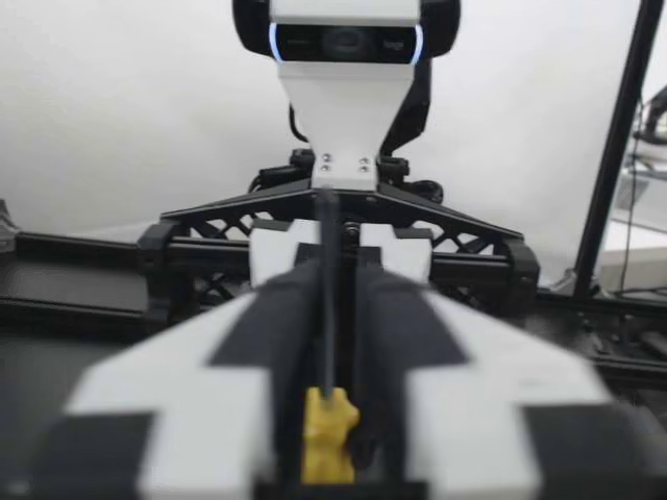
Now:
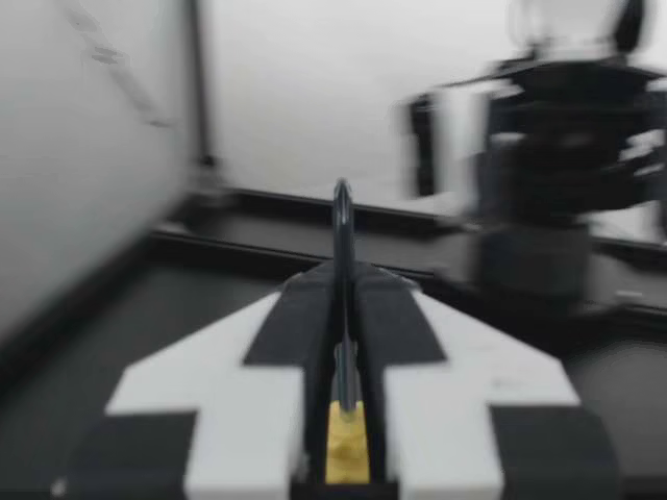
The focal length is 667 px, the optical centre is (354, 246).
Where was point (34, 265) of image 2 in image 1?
out of view
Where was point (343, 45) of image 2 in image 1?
[137, 79]
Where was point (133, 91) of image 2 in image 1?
out of view
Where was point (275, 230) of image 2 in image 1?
[64, 279]
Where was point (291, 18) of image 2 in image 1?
[77, 49]
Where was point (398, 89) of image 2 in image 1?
[199, 126]
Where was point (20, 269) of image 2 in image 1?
out of view
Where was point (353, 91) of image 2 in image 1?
[151, 127]
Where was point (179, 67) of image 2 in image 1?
out of view
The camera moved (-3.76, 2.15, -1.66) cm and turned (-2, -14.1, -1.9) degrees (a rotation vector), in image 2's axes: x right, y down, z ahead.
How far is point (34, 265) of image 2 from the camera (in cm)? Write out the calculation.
Match in image 1: out of view, so can't triangulate
Depth: about 60.9 cm
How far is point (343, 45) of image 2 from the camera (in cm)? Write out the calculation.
Match in image 1: (137, 79)
Lens distortion: small
Corrected for the turn = (137, 79) rotated by (2, 14.1, 1.9) degrees = (313, 58)
Shift in x = 313 - 343 = -30 px
Pixels from centre = 313 - 354 = -41 px
Depth = (focal length * move right - pixels from centre * move ahead) / shift = (667 * (-3.76) - (-41) * (-1.66)) / (-30) = (-2507.92 - 68.06) / (-30) = -2575.98 / (-30) = 85.9 cm
